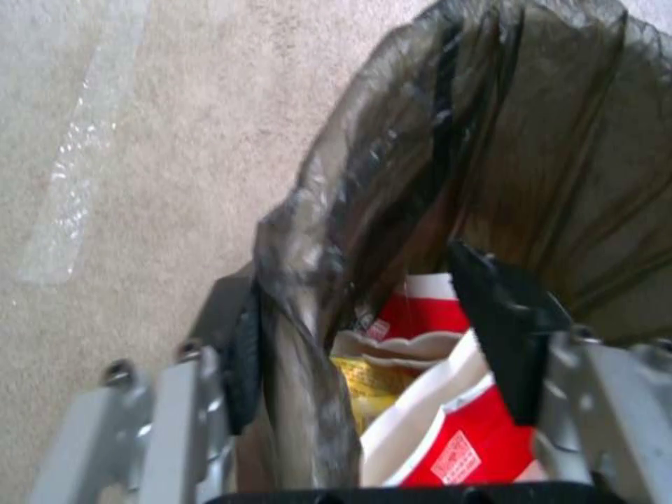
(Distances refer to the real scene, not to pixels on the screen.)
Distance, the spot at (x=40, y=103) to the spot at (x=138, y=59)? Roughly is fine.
101 mm
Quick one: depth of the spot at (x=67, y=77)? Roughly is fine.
365 mm
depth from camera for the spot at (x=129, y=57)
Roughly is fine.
384 mm
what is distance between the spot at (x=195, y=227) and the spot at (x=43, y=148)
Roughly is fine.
162 mm
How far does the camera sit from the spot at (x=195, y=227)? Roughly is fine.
346 mm
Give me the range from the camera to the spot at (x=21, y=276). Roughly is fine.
308 mm
